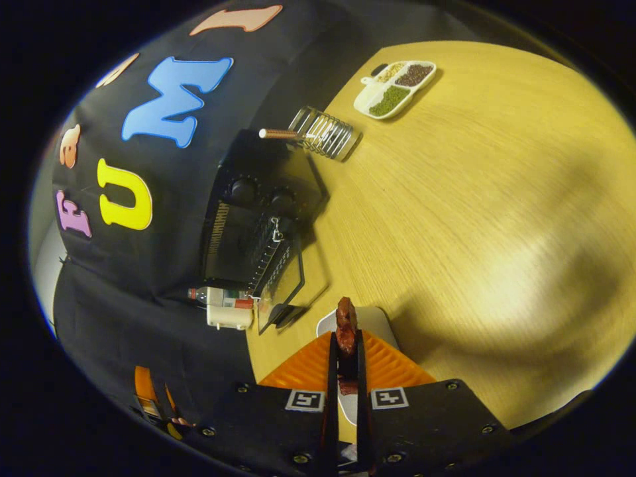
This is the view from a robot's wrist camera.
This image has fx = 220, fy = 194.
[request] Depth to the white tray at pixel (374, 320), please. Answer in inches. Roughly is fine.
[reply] Approximately 7 in
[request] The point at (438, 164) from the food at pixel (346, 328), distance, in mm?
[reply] Approximately 178 mm
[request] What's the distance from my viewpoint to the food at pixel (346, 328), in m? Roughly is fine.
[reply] Approximately 0.12 m
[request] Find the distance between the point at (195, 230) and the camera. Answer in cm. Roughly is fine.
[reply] Approximately 77 cm
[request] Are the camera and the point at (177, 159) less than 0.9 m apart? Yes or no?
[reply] Yes
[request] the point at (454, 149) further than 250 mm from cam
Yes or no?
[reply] No
